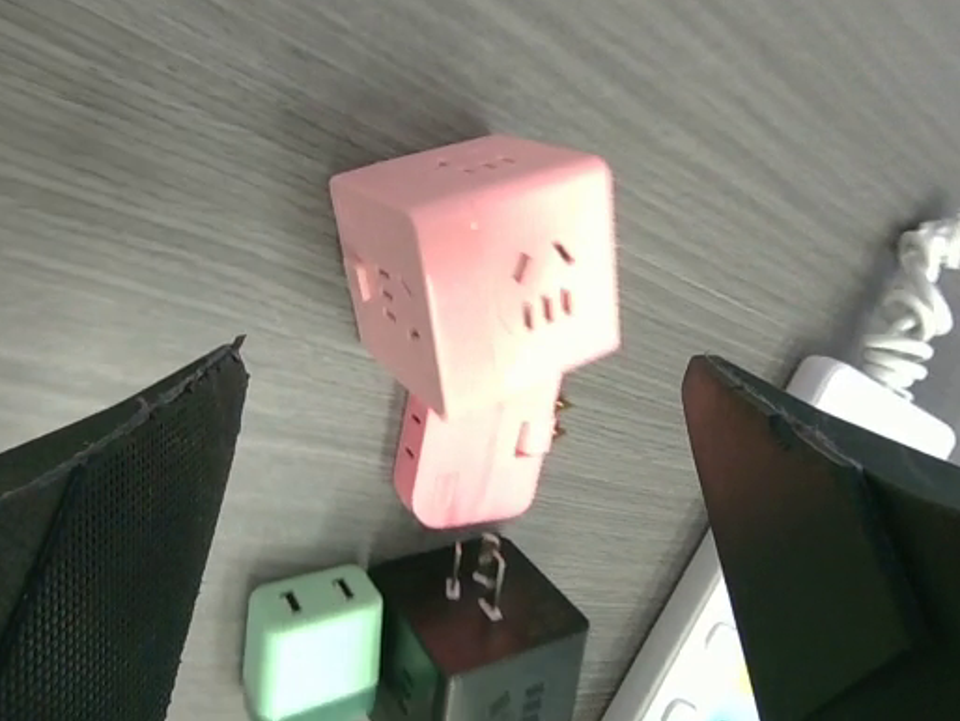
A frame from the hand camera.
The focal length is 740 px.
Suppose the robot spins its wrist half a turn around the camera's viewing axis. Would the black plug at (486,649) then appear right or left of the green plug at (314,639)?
Left.
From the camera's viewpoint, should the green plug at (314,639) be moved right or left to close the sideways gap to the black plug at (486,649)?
Right.
